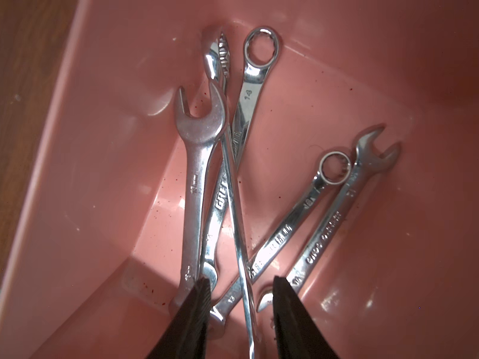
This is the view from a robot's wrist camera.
Along the tool's pointing axis, how far past the tip is the smaller open-ended wrench at (x=332, y=223), in cm?
Answer:
4.7
The thin wrench at (x=236, y=217) sideways from the fingers: how far, in cm? Positive means right.
Answer:
-0.8
How far does the hand have to reach forward to get level with the pink box at (x=74, y=186), in cm?
Answer:
1.1
Q: in the end effector's frame, how should the end effector translate to align with the pink box at (x=74, y=186), in cm? Use signs: + is right and up.
Answer:
(-7.3, 4.7)
What left-right and up-down translation of the end effector aligns it with the smaller open-ended wrench at (x=332, y=223), leaving depth alone, in cm? Use signs: + is right and up.
Answer:
(5.8, 0.0)
Does reaching the broad open-ended wrench at (x=195, y=186) mean moving the hand left or right?
Answer:
left
The thin wrench at (x=236, y=217) is how far from the camera, in cm?
Answer:
13.9
